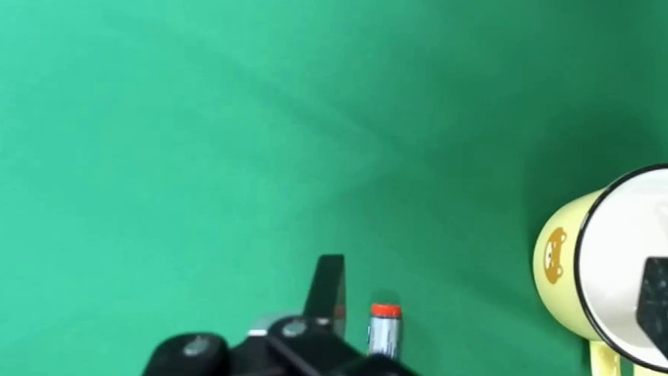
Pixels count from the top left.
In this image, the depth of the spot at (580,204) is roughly 27.0 centimetres.
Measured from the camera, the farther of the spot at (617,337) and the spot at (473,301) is the spot at (473,301).
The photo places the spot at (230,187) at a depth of 33.1 centimetres.
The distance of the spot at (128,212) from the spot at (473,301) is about 20.6 centimetres.
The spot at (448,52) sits 33.4 centimetres from the camera.
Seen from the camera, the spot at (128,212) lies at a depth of 33.3 centimetres.
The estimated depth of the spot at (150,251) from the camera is 32.9 centimetres.
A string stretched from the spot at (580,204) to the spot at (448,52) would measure 12.4 centimetres.
